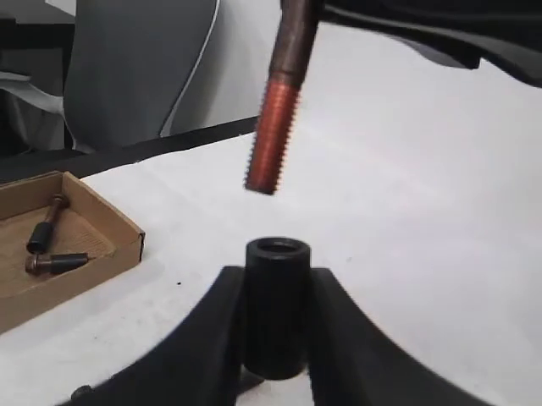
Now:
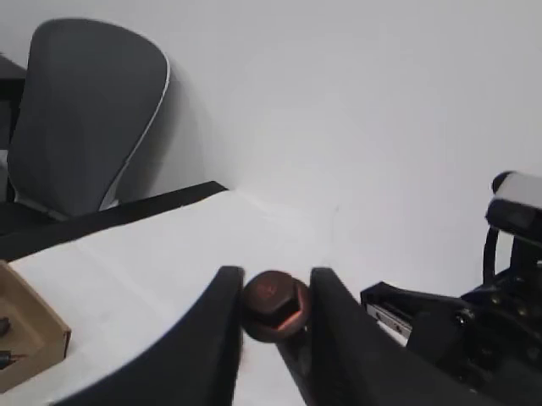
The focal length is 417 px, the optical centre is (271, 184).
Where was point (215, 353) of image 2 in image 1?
on the gripper
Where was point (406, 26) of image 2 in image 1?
out of view
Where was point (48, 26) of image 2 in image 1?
out of view
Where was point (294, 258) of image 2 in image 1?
[360, 183]
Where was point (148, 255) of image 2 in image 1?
[211, 177]
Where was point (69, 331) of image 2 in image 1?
[142, 233]
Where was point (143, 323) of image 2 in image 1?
[214, 235]
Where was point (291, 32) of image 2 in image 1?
out of view
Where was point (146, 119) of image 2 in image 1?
[197, 50]
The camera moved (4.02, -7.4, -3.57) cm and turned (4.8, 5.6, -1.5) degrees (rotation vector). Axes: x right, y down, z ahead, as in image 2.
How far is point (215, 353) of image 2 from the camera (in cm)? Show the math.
Same point in image 1: it moves with the camera, so can't triangulate
Depth ≈ 7.4 cm
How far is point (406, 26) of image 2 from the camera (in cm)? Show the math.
Same point in image 1: out of view, so can't triangulate
Depth ≈ 66.1 cm
